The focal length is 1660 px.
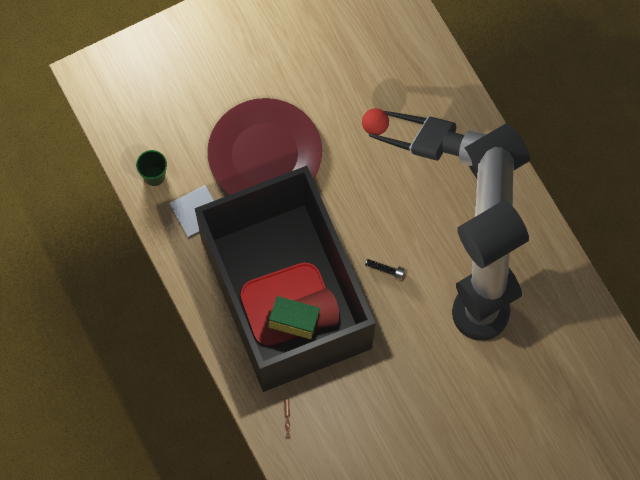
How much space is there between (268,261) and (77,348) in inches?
31.26

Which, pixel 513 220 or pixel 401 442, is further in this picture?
pixel 401 442

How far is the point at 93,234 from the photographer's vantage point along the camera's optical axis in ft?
14.44

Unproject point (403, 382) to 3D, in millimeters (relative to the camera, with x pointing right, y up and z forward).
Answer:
(184, -314, 3662)

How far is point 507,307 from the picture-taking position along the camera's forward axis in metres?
3.68

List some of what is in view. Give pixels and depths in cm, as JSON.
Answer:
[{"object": "sponge", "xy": [294, 317], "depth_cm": 354.2}, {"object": "plate", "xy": [262, 143], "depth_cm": 383.0}]

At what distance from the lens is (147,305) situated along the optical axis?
170.89 inches

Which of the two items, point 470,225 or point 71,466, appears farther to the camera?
point 71,466

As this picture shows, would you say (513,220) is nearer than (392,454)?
Yes

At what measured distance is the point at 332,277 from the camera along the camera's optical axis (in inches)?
146.95

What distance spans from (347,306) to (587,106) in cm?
116.4

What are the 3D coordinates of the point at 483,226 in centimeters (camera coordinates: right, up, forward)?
(31.7, 2.6, 322.6)

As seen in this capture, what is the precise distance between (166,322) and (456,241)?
0.93 metres

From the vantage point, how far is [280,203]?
145.94 inches

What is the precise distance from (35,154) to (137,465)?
0.90 m

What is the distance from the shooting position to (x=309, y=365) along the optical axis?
3594 millimetres

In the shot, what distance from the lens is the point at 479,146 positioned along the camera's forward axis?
11.429 ft

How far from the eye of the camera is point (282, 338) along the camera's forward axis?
368.6 cm
